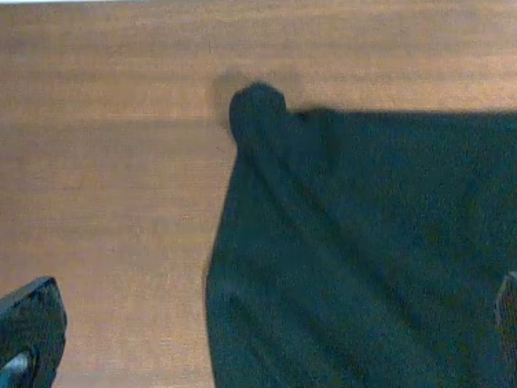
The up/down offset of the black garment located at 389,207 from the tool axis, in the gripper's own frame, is 174 millimetres down.
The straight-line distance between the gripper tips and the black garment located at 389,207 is 352 millimetres.
